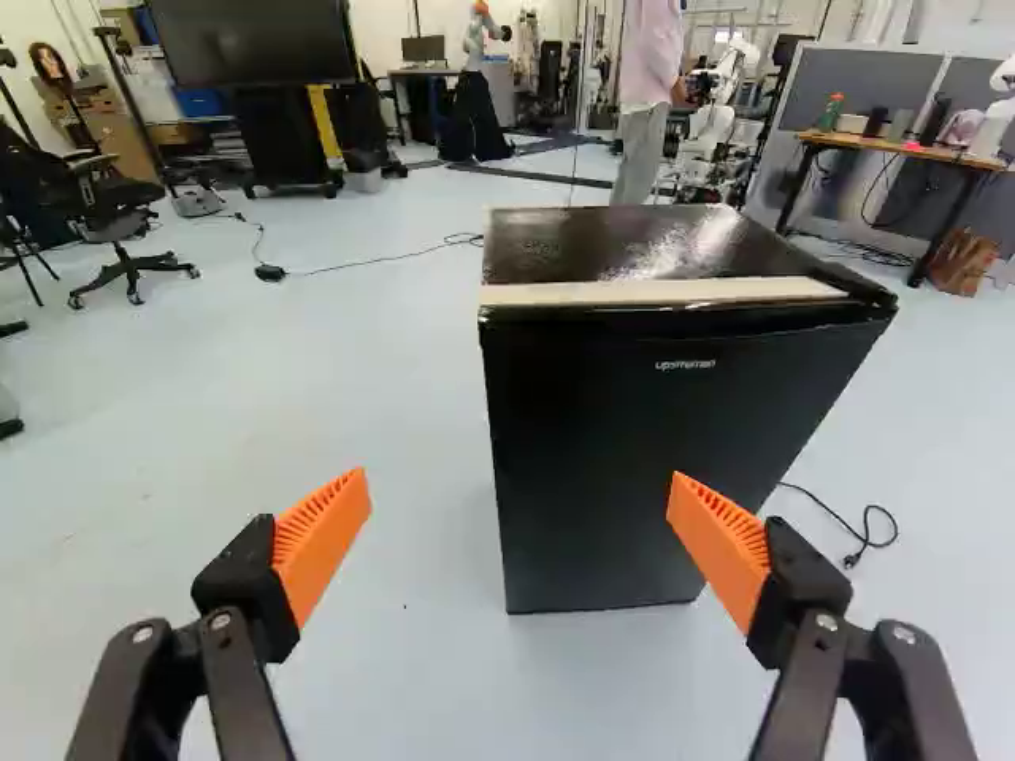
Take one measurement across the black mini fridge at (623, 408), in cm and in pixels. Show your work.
Actual size ~ 45.6 cm
Opposite edges: (489, 412), (833, 403)
Apparent size = sqrt((833 - 489)**2 + (412 - 403)**2) = 344 px
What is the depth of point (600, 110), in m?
7.470
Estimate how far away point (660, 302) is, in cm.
42.7
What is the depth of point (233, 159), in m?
4.497
